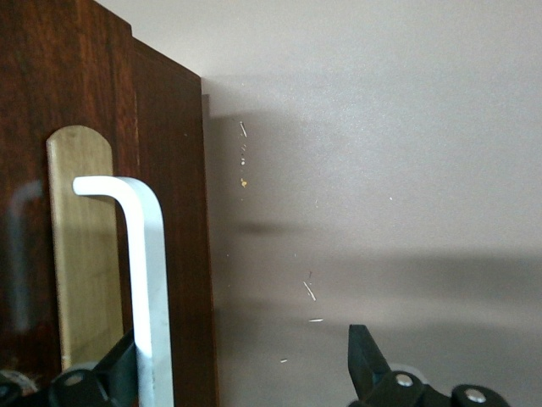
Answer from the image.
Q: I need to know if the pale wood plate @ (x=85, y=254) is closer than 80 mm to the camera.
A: no
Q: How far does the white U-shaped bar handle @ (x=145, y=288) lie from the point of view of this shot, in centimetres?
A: Roughly 12.2 cm.
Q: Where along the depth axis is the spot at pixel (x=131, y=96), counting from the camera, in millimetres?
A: 170 mm.
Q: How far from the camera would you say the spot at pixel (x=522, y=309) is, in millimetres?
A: Approximately 215 mm.
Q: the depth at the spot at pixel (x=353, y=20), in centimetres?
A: Around 23.7 cm.
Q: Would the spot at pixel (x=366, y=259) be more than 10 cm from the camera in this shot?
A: yes
